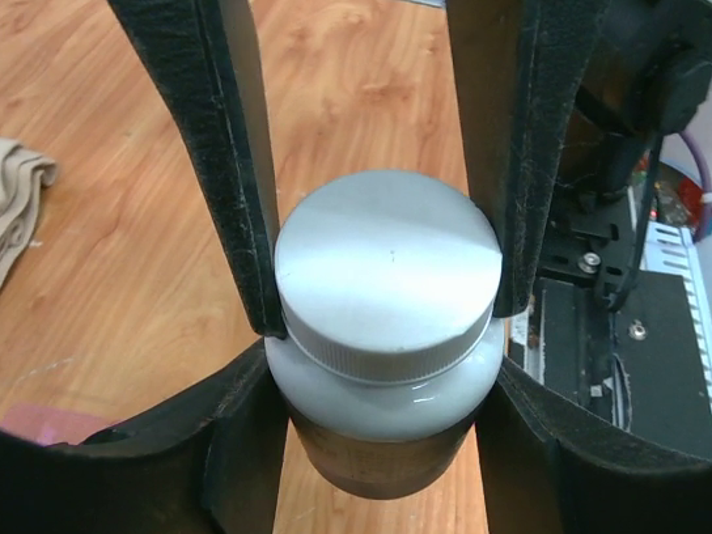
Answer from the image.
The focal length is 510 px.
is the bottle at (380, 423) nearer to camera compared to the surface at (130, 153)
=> Yes
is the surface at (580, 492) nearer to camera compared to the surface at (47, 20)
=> Yes
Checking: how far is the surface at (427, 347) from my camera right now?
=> Roughly 76 mm
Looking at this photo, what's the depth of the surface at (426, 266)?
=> Roughly 83 mm
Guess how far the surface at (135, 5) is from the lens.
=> Roughly 64 mm
